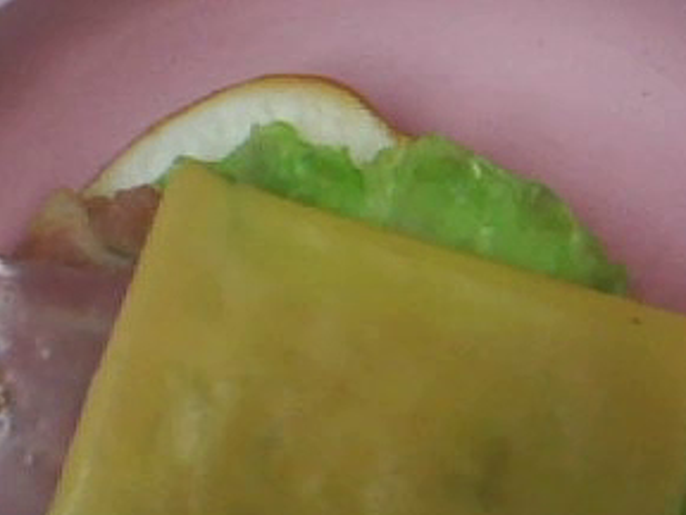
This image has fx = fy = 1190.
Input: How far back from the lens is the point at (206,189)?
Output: 7.0 in
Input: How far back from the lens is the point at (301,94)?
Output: 7.5 in
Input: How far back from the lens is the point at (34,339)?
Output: 6.9 in
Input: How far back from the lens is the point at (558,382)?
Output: 6.7 in
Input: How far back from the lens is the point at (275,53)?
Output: 7.9 in
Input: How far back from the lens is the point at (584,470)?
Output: 6.6 in
